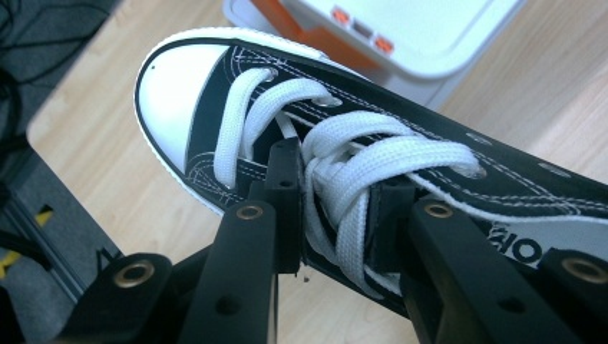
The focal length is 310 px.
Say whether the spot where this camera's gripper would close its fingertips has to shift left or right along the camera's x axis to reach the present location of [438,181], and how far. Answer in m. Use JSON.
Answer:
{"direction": "right", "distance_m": 0.036}

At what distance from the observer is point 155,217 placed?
36.4cm

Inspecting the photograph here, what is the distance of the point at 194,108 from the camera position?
0.444ft

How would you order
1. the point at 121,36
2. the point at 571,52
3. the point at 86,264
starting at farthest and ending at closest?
the point at 86,264 > the point at 121,36 > the point at 571,52

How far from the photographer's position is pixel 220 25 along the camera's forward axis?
0.368 metres

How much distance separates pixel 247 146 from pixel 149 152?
0.975ft

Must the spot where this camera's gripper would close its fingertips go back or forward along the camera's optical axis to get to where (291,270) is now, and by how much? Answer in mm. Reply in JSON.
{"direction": "back", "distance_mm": 20}

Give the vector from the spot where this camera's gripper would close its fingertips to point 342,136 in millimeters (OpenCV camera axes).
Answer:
(8, -7, -6)

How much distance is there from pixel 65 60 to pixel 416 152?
1.562 metres

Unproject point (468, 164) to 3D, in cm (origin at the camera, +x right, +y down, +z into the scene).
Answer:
(5.0, -0.2, 9.4)

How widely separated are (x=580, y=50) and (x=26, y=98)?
1.700 m

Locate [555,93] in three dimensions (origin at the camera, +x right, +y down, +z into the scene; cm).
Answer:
(23.2, -7.3, 28.5)

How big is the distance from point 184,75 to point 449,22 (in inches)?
10.83

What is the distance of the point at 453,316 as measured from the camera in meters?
0.058

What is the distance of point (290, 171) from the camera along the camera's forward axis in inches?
3.62

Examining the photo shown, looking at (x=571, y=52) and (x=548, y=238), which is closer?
(x=548, y=238)

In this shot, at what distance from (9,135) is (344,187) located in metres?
1.695

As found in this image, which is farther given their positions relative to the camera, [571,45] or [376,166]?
[571,45]

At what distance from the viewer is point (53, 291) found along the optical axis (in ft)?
3.831

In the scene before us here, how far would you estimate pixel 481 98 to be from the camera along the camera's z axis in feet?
0.980

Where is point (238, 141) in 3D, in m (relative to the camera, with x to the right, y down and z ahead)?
(-0.025, -0.012, 0.121)

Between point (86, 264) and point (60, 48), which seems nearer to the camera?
point (86, 264)

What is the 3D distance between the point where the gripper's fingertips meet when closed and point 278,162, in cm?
1.6

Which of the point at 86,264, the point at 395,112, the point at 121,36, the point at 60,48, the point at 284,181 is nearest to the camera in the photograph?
the point at 284,181

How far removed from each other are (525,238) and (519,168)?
2.2 centimetres

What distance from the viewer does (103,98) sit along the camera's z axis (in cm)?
39.2

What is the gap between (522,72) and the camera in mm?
292
